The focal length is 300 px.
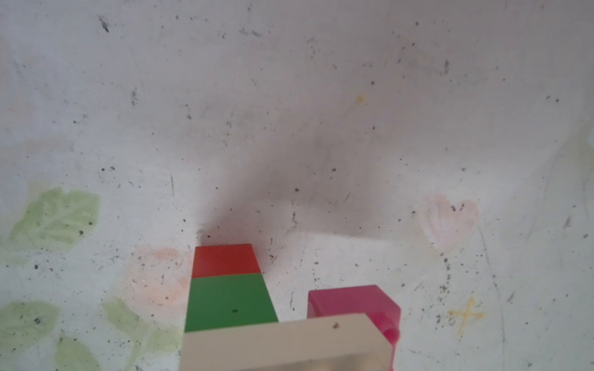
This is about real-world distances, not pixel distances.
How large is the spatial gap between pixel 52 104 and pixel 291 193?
0.417 feet

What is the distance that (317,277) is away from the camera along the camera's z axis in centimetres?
17.9

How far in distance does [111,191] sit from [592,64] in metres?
0.268

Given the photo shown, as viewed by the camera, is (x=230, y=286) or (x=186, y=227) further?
(x=186, y=227)

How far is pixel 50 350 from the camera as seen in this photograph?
0.166 meters

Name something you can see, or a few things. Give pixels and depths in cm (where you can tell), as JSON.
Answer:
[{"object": "dark green brick", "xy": [230, 301]}, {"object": "red brick", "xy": [227, 260], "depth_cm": 14.9}, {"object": "pink brick", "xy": [354, 301]}, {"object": "long white brick", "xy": [281, 348], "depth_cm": 8.2}]

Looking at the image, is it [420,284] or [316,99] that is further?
[420,284]

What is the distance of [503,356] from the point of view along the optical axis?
0.205 meters

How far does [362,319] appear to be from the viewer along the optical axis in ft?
0.314

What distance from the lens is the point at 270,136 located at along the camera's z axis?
6.40 inches

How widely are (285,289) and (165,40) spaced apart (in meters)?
0.139

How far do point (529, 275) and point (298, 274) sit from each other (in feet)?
0.503

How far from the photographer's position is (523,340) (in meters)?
0.205

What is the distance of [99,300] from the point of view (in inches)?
6.48

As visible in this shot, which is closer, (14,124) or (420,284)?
(14,124)

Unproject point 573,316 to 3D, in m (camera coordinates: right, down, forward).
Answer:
(0.193, 0.086, 0.205)

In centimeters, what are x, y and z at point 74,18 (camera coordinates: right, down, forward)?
(-10.4, -7.1, 14.4)

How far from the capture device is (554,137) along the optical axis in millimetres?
182
